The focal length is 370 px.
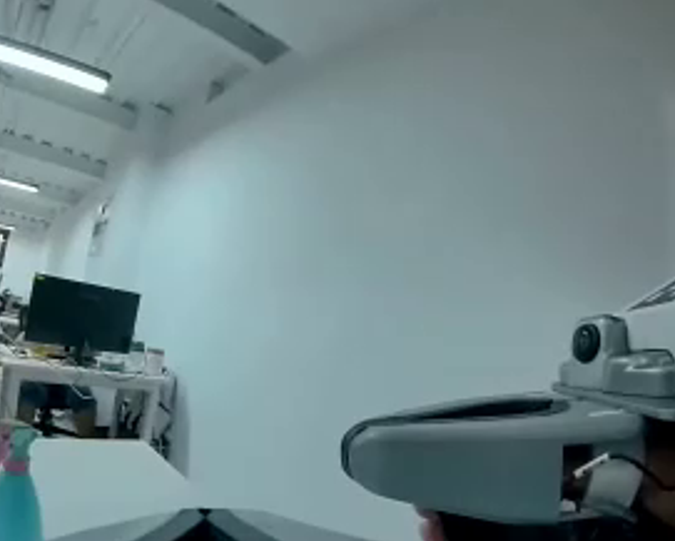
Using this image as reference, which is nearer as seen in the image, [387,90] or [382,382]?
[382,382]

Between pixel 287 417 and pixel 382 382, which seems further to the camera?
pixel 287 417

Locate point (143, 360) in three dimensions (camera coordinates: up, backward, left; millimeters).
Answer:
(-465, -1742, 1002)

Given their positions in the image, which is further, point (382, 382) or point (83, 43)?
point (83, 43)

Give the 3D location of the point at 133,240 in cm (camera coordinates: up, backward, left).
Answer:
(27.9, -265.4, 156.7)

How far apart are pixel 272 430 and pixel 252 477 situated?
9.56 inches

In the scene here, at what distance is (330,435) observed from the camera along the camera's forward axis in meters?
1.27

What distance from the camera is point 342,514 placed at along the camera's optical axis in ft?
3.76

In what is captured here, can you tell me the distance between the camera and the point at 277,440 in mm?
1396

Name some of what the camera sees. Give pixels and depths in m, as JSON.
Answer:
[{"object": "spray bottle", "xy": [3, 499], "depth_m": 0.228}]

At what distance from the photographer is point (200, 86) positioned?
264.1 centimetres

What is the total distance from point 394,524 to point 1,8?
10.913ft

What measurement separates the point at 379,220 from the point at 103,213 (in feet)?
9.09

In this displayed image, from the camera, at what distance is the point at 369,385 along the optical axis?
4.099ft

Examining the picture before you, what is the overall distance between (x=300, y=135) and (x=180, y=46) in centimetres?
126.0

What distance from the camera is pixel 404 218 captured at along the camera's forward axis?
4.407 feet

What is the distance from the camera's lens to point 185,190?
237.5 cm

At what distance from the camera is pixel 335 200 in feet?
5.09
